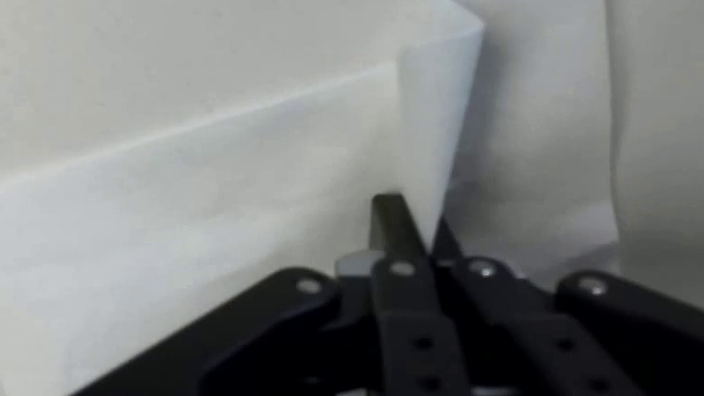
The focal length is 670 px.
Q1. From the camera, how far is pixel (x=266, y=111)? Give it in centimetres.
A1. 16.6

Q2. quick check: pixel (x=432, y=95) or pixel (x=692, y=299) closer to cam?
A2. pixel (x=432, y=95)

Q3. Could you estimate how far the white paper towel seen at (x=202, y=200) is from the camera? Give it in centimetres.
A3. 17.2

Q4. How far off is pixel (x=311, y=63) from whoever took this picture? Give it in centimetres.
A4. 16.3

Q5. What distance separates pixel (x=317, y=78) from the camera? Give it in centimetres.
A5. 16.5

